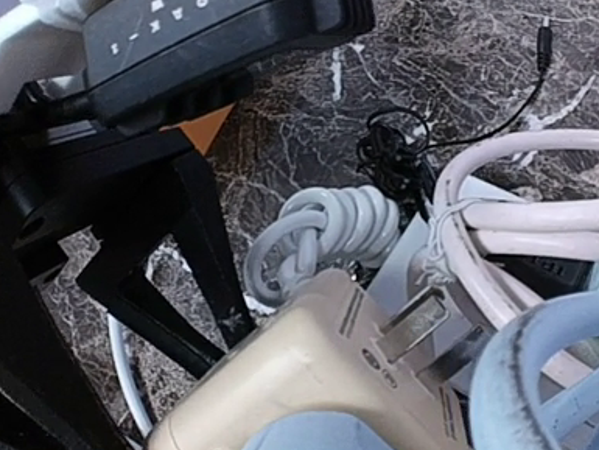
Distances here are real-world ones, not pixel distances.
(1) Measure the point at (16, 386) to the point at (187, 430), straight line.
Solution: 3.7 cm
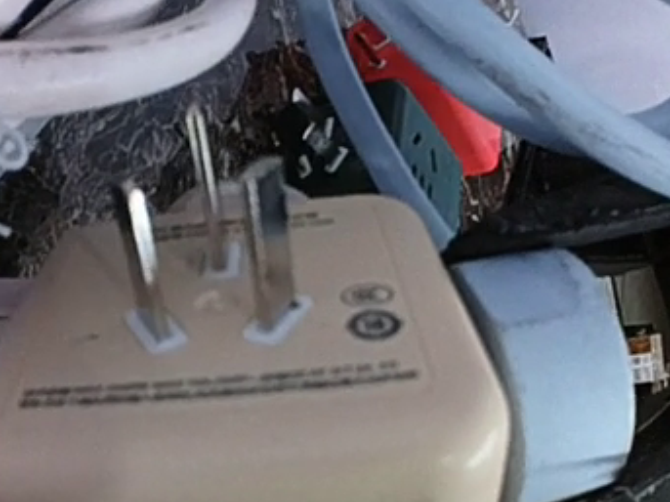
(2) Measure the point at (292, 159) to the point at (305, 63), straight line.
Solution: 6.5 cm
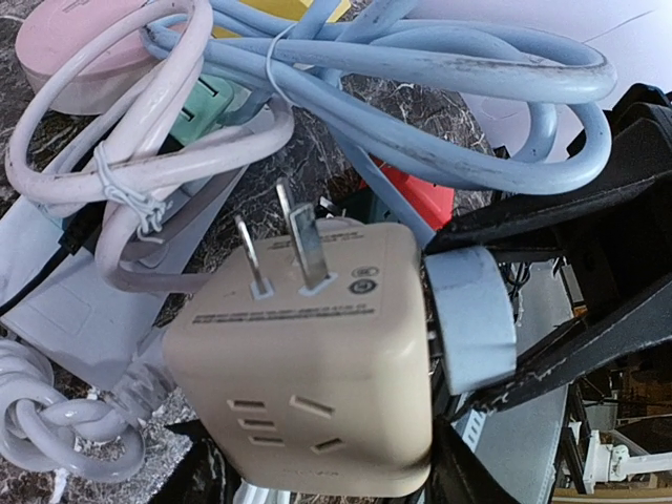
(3) Measure the point at (314, 291) to the point at (208, 486), straight line.
Solution: 5.8 cm
